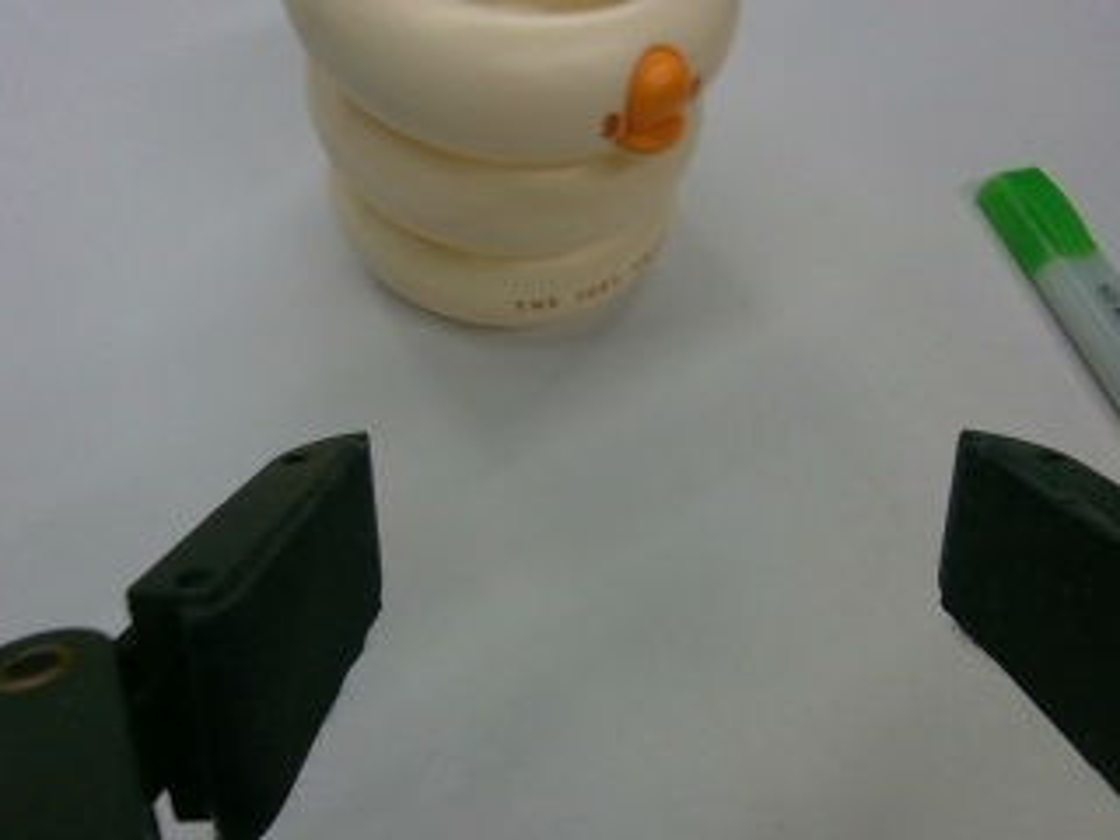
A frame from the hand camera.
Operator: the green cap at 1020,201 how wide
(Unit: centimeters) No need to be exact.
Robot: 2 centimeters
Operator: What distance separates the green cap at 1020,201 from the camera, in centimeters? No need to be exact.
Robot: 26 centimeters
